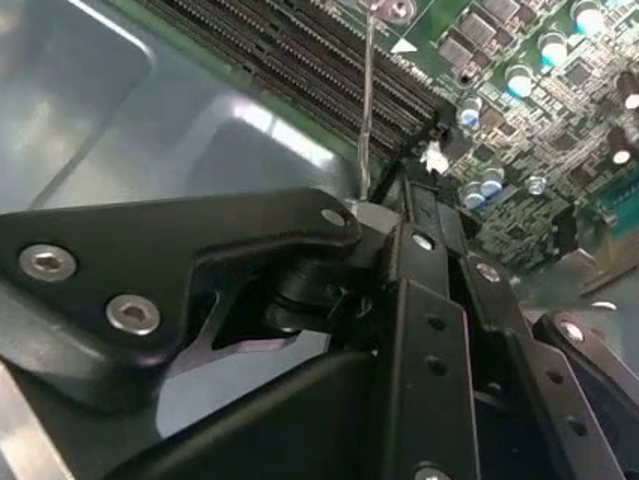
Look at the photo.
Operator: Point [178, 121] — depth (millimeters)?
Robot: roughly 207 mm
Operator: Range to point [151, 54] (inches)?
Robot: roughly 8.5 in
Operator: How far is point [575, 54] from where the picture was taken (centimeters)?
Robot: roughly 18.5 cm
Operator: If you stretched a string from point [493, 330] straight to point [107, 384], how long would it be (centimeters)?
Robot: roughly 6.3 cm
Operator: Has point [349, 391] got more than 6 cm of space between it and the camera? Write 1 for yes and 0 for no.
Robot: 1
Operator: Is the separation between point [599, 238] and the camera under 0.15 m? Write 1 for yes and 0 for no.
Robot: 0
